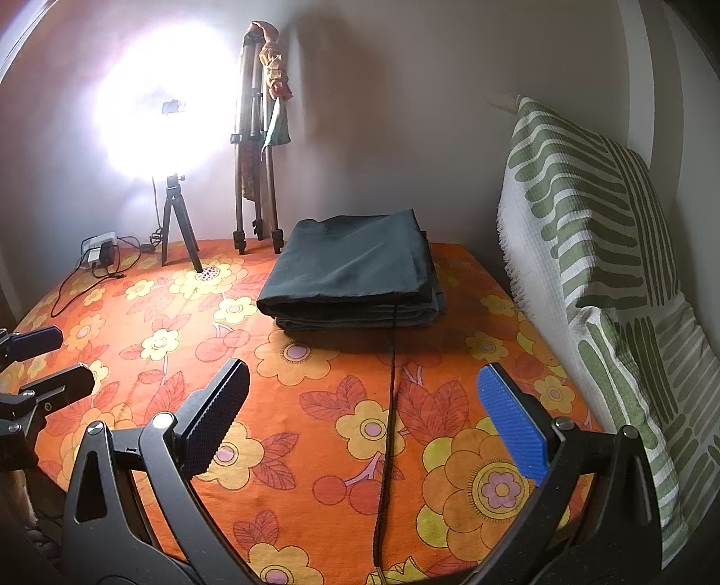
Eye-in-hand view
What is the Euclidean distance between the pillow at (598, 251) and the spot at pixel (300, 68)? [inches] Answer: 27.0
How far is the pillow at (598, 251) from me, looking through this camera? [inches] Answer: 14.0
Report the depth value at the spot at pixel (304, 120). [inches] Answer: 20.3
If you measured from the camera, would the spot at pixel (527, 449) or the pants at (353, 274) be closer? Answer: spot at pixel (527, 449)
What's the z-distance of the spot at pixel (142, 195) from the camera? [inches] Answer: 21.1
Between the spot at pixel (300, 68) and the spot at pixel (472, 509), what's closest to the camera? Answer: spot at pixel (472, 509)
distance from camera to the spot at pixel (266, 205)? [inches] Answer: 23.7
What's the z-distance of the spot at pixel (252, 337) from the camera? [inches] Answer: 13.6
